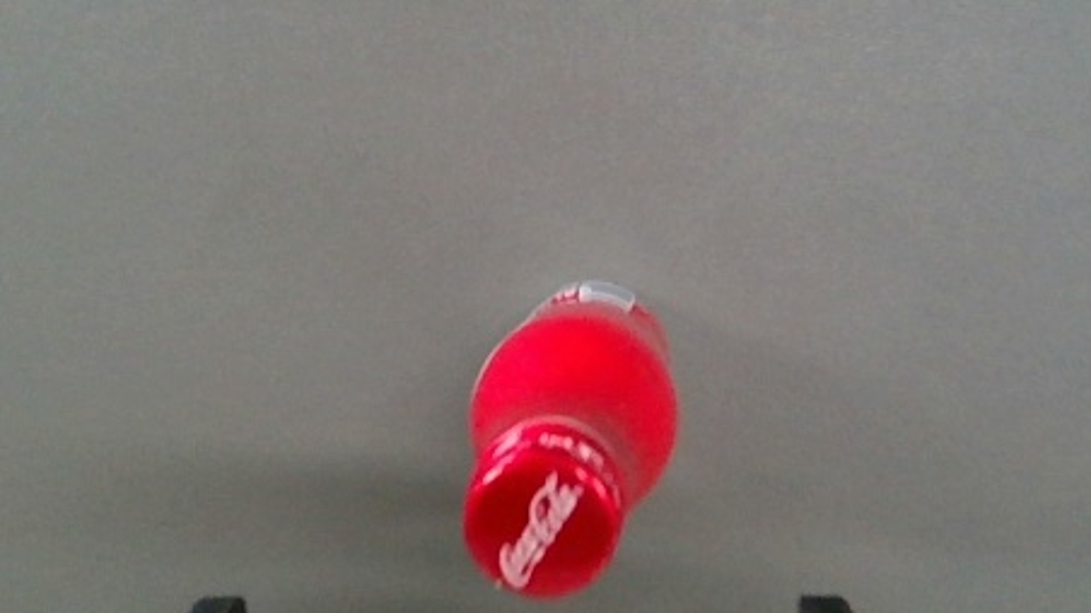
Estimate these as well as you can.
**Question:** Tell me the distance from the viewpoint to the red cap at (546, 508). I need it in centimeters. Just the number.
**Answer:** 14.8

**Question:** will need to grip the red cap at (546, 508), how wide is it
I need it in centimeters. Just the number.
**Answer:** 2.7

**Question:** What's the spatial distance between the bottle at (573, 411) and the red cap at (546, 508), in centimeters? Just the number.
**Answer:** 2.3

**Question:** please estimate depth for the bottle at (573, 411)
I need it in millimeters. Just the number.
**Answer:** 167

